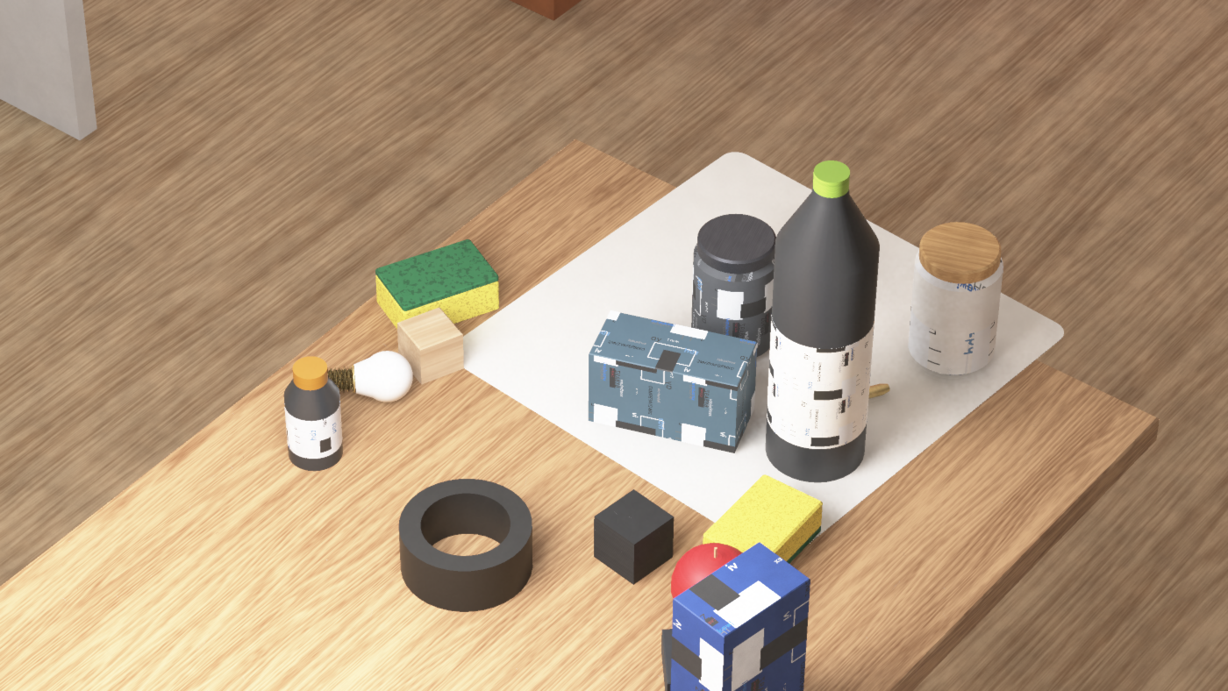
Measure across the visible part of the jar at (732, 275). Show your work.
Actual size ~ 10.9 cm
Opposite edges: (729, 335), (736, 214)
Size in pixels = sqrt((736 - 729)**2 + (335 - 214)**2) = 121 px
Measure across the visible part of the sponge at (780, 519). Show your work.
Actual size ~ 8.1 cm
Opposite edges: (730, 507), (820, 529)
Size in pixels = sqrt((820 - 730)**2 + (529 - 507)**2) = 93 px
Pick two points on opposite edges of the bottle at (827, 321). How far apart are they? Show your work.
Actual size ~ 8.6 cm
Opposite edges: (772, 318), (873, 324)
Size in pixels = sqrt((873 - 772)**2 + (324 - 318)**2) = 101 px
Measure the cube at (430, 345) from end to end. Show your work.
Actual size ~ 5.9 cm
Opposite edges: (419, 315), (442, 376)
Size in pixels = sqrt((442 - 419)**2 + (376 - 315)**2) = 65 px
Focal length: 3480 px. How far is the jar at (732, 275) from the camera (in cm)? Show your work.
Depth = focal length * actual size / size in pixels = 3480 * 10.9 / 121 = 313.5 cm
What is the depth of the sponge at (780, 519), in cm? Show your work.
Depth = focal length * actual size / size in pixels = 3480 * 8.1 / 93 = 303.1 cm
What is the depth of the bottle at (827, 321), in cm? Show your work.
Depth = focal length * actual size / size in pixels = 3480 * 8.6 / 101 = 296.3 cm
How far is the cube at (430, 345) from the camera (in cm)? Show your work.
Depth = focal length * actual size / size in pixels = 3480 * 5.9 / 65 = 315.9 cm
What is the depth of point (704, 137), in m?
4.676
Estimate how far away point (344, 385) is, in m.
3.101
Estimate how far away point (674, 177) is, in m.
4.609
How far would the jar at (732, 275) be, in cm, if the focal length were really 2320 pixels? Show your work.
Depth = focal length * actual size / size in pixels = 2320 * 10.9 / 121 = 209.0 cm
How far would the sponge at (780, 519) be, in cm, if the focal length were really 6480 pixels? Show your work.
Depth = focal length * actual size / size in pixels = 6480 * 8.1 / 93 = 564.4 cm
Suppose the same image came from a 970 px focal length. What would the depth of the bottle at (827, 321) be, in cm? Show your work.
Depth = focal length * actual size / size in pixels = 970 * 8.6 / 101 = 82.6 cm
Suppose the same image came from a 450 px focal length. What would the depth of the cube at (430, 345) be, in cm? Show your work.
Depth = focal length * actual size / size in pixels = 450 * 5.9 / 65 = 40.8 cm
